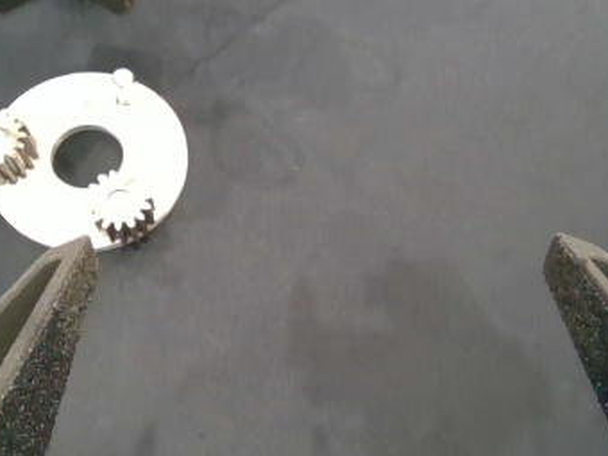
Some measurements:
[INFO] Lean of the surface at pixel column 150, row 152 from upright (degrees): 86
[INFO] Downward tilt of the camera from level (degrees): 66
